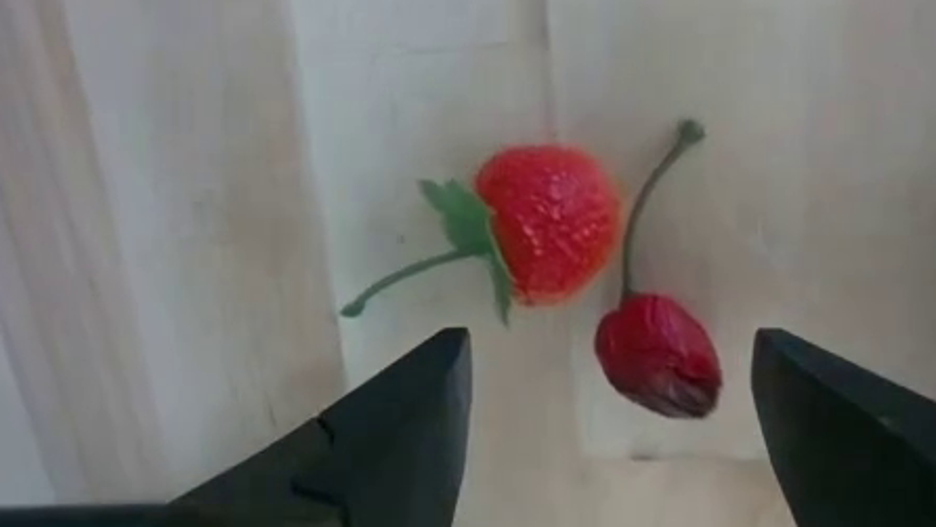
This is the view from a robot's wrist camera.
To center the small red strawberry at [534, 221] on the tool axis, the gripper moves 1.6 centimetres left and 2.0 centimetres up.
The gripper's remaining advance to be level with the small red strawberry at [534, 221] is 0.8 centimetres.
